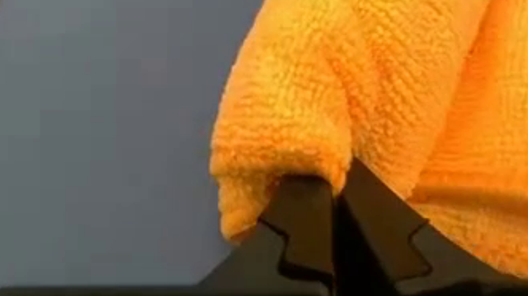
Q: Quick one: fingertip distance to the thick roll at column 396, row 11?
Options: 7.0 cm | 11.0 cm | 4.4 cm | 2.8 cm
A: 4.4 cm
